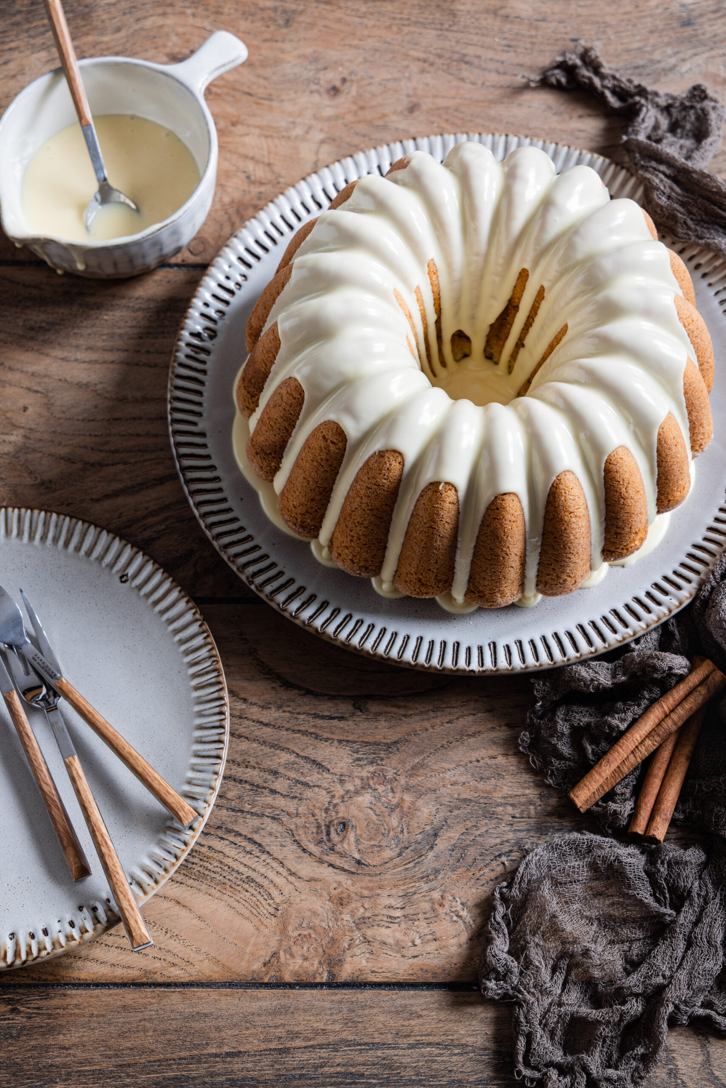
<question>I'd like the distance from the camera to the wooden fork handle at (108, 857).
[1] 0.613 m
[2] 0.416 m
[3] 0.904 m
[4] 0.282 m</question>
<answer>1</answer>
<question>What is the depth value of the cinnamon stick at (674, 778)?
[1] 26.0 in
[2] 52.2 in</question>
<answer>1</answer>
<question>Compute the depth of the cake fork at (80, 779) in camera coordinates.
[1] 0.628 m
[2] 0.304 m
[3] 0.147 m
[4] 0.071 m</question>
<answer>1</answer>
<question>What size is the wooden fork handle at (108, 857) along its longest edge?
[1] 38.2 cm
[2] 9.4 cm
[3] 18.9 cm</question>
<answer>2</answer>
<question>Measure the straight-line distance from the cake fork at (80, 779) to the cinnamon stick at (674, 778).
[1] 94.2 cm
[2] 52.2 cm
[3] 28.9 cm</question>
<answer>3</answer>
